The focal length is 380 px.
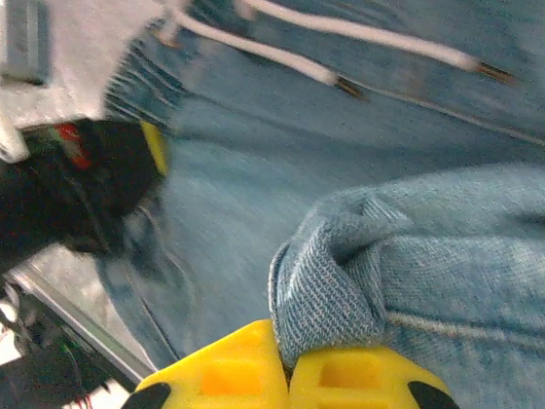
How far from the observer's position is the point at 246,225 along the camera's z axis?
26.2 centimetres

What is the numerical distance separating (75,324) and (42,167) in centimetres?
26.0

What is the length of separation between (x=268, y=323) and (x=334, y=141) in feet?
0.508

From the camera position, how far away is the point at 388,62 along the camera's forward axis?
0.670ft

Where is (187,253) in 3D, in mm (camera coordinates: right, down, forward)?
(-65, 37, 292)

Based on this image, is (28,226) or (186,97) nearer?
(28,226)

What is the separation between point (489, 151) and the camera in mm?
183

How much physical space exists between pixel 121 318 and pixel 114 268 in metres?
0.044

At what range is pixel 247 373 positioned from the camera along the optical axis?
7.2 centimetres

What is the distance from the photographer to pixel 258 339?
3.22 inches

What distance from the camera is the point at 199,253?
286mm

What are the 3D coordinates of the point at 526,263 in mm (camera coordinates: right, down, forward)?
(97, 22, 141)

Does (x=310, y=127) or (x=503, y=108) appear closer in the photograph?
(x=503, y=108)

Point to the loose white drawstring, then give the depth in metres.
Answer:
(360, 36), 0.211 metres

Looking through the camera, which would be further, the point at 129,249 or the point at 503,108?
the point at 129,249

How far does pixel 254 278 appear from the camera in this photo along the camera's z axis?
263 mm

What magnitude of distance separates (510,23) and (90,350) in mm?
413

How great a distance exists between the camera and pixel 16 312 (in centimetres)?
42.6
